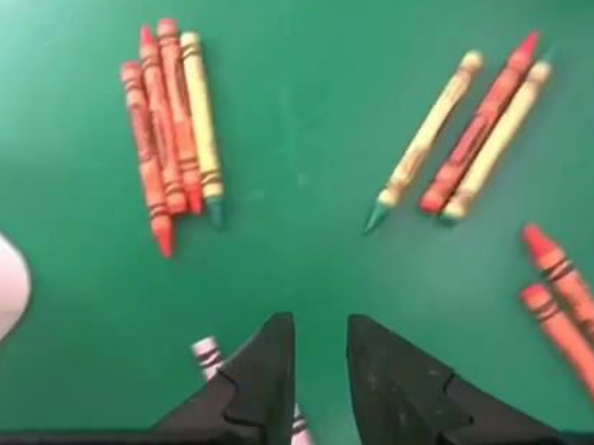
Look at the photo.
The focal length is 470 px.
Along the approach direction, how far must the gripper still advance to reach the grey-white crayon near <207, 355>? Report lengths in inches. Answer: 3.2 inches
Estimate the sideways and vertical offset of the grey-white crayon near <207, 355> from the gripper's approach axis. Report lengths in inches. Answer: Left 1.7 inches, then down 2.3 inches
